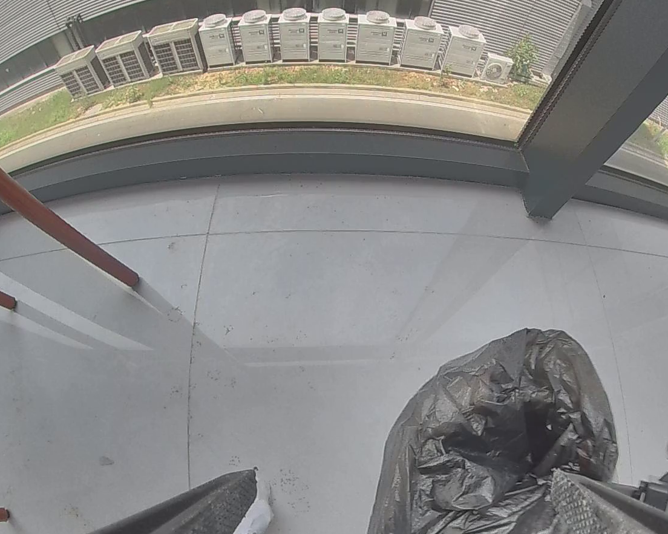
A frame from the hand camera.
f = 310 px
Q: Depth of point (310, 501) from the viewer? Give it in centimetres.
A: Roughly 37.8 cm from the viewpoint.
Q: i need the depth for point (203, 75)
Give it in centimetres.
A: Point (203, 75) sits about 53.4 cm away.
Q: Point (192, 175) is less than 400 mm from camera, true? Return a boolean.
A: false
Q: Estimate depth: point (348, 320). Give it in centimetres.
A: It's roughly 50.0 cm from the lens.
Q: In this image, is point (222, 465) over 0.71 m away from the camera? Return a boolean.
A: false
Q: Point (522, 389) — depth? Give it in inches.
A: About 8.5 in.
